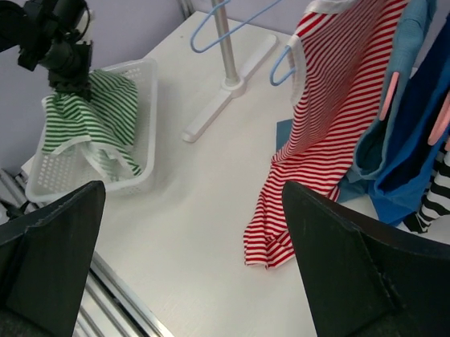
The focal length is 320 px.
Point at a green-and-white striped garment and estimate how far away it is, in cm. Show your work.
Location: (99, 126)
Edge pixels: (45, 128), (135, 123)
Size in the image = √((135 − 45)² + (128 − 123)²) = 90 px
True size ≈ 18.1 cm
Distance = focal length × true size / size in the image = 320 × 18.1 / 90 = 64.4 cm
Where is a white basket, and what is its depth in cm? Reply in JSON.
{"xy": [56, 176], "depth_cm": 67.1}
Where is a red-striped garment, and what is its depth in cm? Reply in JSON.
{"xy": [341, 40], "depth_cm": 35.5}
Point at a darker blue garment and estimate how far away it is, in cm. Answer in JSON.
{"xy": [397, 190], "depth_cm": 36.0}
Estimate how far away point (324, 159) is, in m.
0.52
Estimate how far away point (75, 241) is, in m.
0.11
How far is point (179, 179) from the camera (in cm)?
65.1
